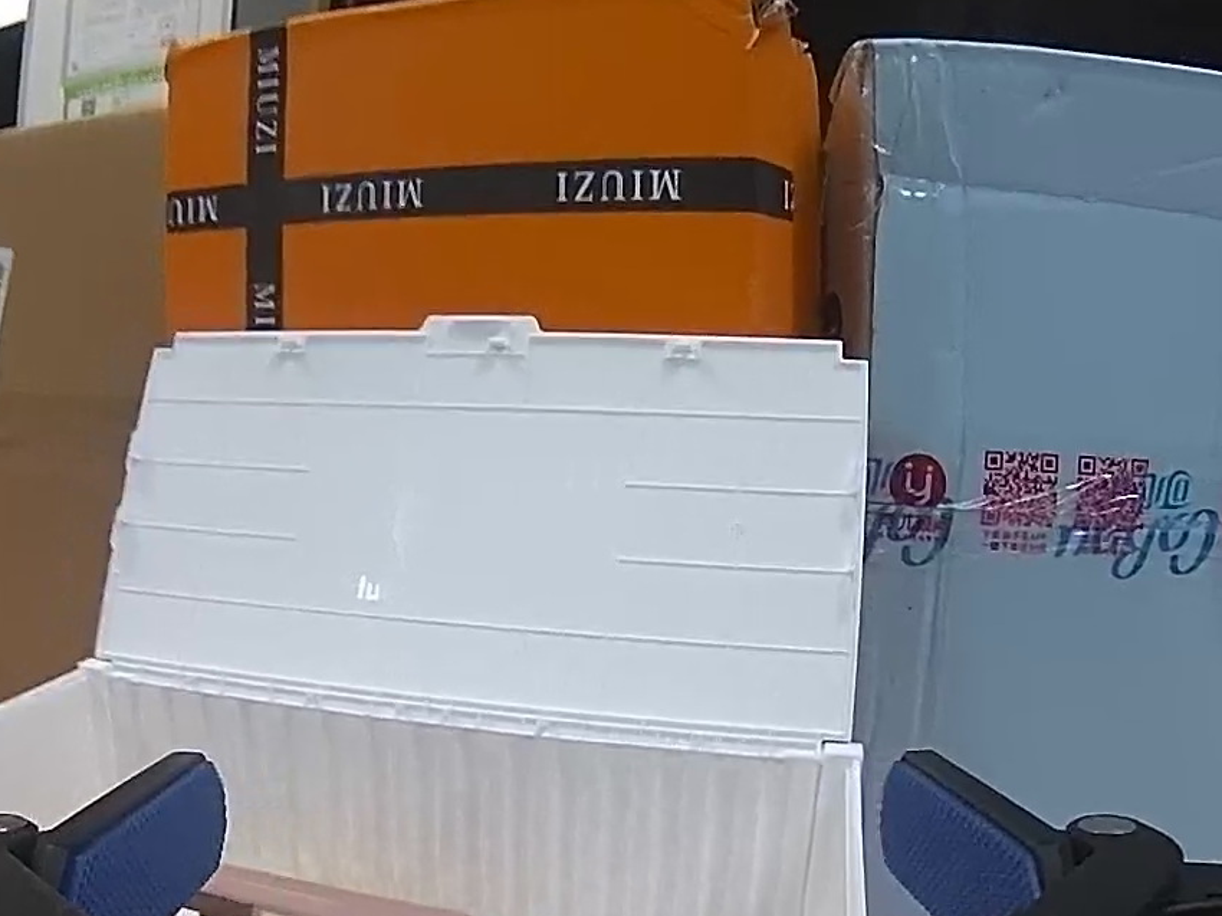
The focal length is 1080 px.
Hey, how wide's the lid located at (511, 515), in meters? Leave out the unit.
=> 0.103
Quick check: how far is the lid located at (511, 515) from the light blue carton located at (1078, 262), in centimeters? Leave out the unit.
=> 18.3
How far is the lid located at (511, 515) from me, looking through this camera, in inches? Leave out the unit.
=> 10.8
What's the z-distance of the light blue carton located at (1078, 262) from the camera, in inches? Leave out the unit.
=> 11.2
